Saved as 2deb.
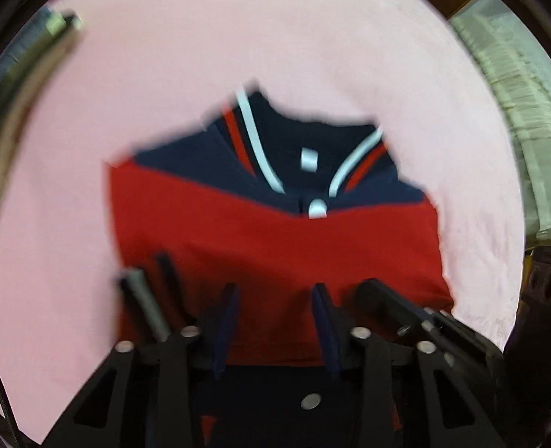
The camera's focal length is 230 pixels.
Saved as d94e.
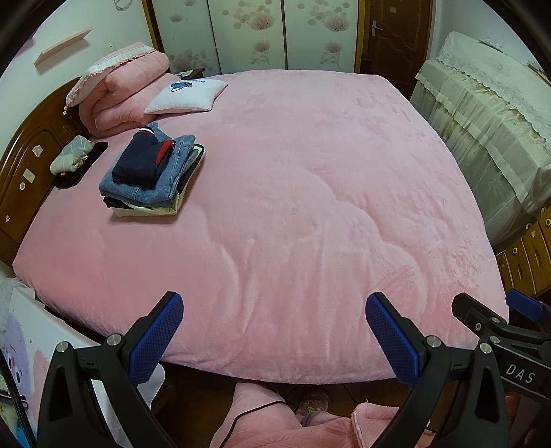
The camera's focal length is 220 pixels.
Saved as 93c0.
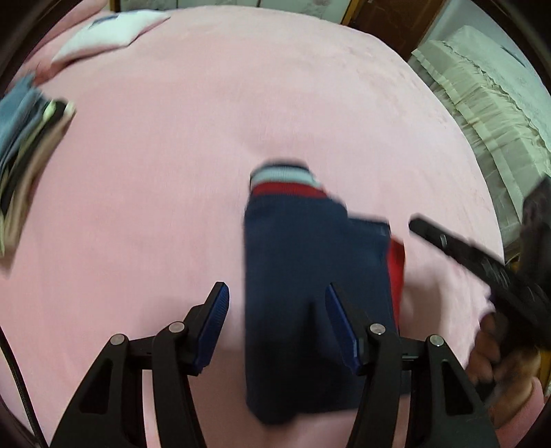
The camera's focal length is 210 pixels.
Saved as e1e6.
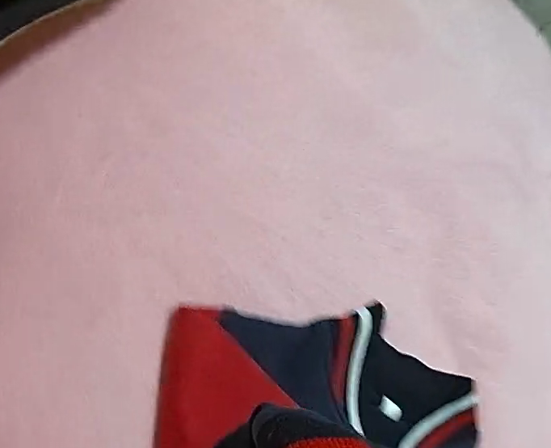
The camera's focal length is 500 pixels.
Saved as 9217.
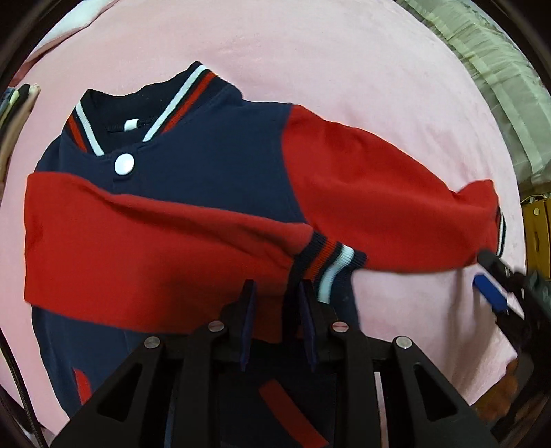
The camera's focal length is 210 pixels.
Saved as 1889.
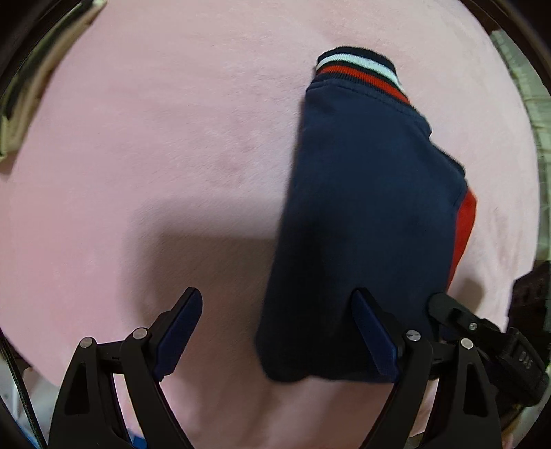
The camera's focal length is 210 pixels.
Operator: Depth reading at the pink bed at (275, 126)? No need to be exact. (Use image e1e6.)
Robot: 33 cm
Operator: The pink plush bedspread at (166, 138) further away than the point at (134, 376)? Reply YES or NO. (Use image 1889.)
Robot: YES
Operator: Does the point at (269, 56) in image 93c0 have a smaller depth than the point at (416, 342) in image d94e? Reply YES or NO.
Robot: NO
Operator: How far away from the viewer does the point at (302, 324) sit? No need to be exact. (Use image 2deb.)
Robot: 13 cm
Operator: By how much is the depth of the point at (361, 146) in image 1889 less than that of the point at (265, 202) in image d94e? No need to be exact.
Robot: 45 cm
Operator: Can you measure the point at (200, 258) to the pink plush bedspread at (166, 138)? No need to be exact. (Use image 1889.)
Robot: 8 cm
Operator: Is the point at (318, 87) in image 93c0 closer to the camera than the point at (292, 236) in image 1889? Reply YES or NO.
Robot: NO
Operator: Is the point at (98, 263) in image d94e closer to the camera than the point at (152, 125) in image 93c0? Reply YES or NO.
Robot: NO
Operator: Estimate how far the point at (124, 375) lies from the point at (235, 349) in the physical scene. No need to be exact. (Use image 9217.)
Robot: 4 cm
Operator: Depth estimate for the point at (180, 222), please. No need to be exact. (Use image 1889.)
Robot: 12 cm
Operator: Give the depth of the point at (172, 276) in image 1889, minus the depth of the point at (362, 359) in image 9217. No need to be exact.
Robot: 6 cm
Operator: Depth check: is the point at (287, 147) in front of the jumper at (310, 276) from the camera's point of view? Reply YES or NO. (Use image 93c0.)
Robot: NO
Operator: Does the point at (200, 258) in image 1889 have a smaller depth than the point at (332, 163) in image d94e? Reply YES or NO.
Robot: YES
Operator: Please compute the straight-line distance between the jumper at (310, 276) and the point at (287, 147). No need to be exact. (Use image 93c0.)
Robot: 16 cm
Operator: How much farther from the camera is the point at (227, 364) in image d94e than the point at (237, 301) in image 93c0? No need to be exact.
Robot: 19 cm
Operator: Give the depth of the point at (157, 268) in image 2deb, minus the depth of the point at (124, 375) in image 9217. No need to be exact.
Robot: 8 cm
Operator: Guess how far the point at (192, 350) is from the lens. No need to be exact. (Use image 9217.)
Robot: 6 cm
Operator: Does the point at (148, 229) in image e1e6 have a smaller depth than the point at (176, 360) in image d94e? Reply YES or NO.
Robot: YES
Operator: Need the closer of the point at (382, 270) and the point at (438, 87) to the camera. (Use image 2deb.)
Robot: the point at (382, 270)
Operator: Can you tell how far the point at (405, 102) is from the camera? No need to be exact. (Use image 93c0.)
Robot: 37 cm
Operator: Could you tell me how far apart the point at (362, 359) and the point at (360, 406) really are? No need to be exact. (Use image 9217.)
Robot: 2 cm
